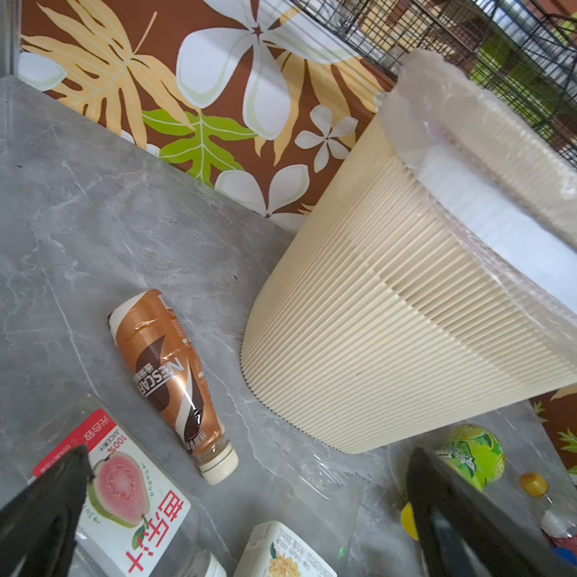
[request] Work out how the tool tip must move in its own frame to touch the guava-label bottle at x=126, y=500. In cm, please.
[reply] left 7.6 cm, down 12.0 cm, forward 6.4 cm
